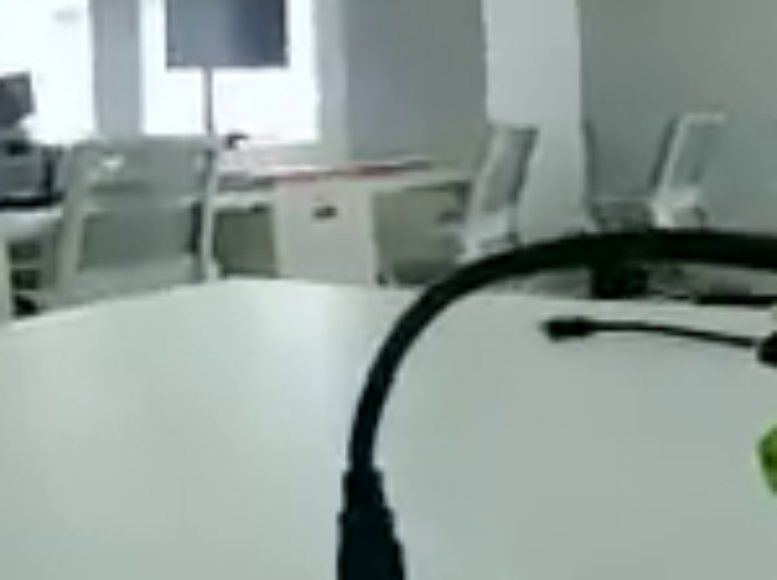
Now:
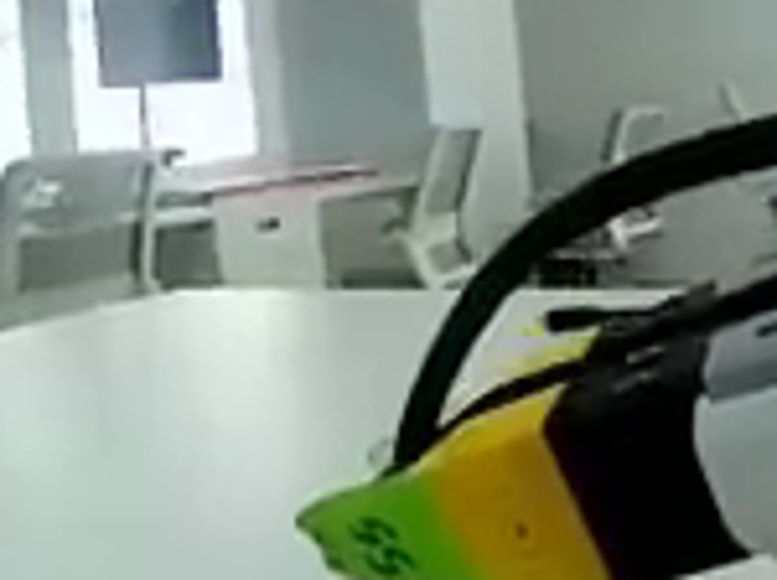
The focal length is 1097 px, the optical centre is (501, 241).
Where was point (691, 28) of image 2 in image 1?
[751, 39]
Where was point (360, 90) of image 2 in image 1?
[421, 83]
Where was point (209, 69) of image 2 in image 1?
[276, 56]
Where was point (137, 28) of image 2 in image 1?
[205, 12]
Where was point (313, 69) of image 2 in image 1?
[376, 61]
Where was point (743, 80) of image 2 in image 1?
out of view
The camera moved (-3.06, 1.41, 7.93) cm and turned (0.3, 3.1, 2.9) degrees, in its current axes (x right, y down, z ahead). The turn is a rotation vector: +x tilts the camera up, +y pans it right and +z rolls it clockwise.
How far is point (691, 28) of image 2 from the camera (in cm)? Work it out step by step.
Same point in image 1: (751, 39)
Lens distortion: too large to triangulate
Depth by eye ≈ 504.8 cm
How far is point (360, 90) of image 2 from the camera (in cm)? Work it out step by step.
Same point in image 1: (421, 83)
Lens distortion: small
Without the rotation = (421, 83) rotated by (-0.3, -3.1, -2.9) degrees = (353, 94)
Disparity in x = 353 - 360 = -7 px, too small to triangulate
Depth by eye ≈ 426.3 cm
